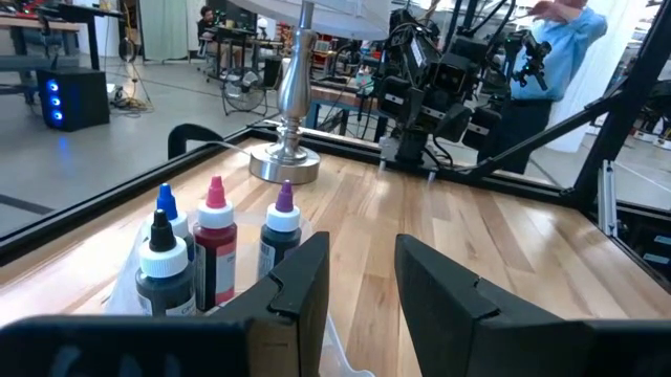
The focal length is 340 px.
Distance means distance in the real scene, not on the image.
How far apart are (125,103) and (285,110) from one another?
4.124 meters

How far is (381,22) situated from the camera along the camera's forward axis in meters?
0.473

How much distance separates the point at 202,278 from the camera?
0.911 feet

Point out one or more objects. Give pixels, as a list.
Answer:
- blue shirt (566, 43)

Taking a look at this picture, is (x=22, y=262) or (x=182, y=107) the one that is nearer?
(x=22, y=262)

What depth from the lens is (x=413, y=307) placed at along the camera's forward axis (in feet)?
0.293

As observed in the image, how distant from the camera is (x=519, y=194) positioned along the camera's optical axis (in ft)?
2.432

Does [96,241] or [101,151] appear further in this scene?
[101,151]

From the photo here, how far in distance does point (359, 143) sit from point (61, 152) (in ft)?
9.357

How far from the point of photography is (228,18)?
185.87 inches

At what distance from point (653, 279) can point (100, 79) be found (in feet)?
13.594

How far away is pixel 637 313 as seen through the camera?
412 millimetres

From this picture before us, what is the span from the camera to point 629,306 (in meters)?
0.424

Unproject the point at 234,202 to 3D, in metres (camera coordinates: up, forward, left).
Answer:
(-0.015, 0.495, 0.151)

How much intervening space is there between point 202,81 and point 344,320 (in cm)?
544.1

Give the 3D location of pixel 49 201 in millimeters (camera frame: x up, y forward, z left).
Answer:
(-55, 1978, 1695)

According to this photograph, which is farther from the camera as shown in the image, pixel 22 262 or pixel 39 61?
pixel 39 61

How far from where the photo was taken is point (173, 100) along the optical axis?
445.5cm
